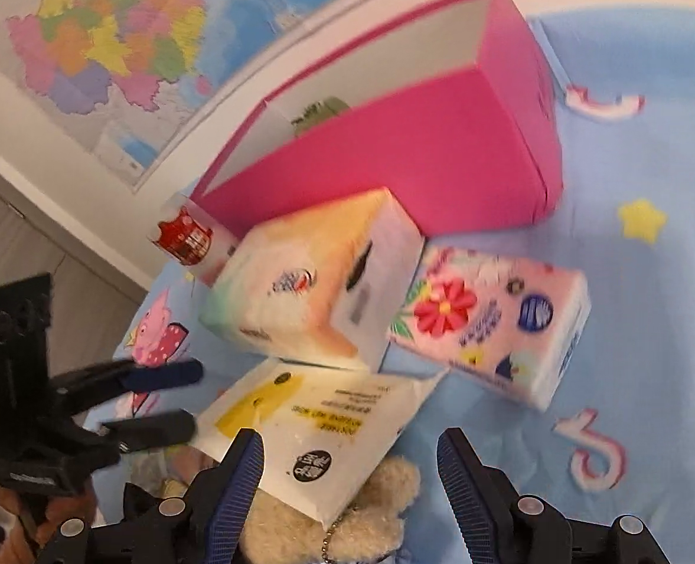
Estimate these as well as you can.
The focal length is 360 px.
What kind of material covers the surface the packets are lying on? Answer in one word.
Fabric
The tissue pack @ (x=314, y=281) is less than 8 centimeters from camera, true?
No.
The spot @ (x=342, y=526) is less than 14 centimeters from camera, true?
Yes.
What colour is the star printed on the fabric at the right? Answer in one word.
Yellow
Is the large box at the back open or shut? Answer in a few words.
Open at the top
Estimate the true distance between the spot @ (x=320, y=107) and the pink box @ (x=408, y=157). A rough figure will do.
About 15 centimeters.
